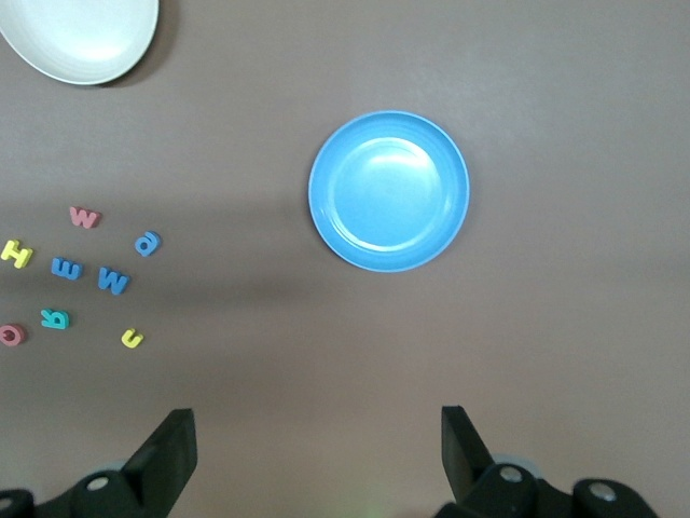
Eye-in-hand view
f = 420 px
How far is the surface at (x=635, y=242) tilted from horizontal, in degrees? 0
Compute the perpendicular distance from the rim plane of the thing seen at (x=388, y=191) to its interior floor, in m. 0.02
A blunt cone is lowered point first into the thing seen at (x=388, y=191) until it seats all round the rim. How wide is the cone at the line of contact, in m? 0.19
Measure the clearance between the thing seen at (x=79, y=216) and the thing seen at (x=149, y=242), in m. 0.06
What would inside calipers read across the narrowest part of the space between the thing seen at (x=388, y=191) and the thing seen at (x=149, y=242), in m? 0.21
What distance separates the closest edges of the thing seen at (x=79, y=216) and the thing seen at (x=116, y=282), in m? 0.05
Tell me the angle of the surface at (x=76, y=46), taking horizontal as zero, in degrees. 3
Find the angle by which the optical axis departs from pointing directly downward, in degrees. 14
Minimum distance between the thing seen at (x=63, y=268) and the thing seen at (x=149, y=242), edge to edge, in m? 0.08
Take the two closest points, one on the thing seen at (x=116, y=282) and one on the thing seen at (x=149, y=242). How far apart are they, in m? 0.04
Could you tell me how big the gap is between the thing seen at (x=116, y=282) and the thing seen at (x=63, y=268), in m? 0.02
